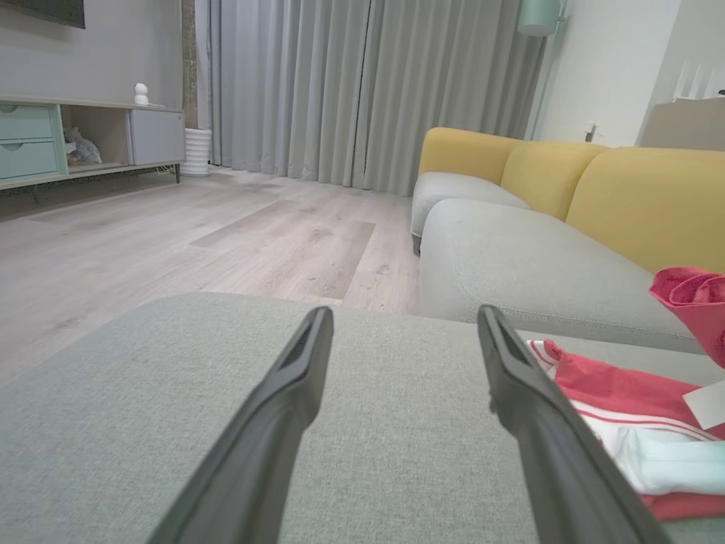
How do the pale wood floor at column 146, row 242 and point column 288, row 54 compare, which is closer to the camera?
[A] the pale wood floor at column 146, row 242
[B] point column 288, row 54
A
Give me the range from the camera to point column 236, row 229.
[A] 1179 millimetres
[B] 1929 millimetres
B
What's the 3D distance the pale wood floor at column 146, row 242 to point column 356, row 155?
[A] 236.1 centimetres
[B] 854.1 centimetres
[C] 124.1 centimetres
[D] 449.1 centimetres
A
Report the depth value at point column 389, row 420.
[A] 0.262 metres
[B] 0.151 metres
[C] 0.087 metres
A
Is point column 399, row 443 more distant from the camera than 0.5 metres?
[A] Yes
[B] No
B
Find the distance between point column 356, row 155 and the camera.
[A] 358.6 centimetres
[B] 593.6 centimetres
A
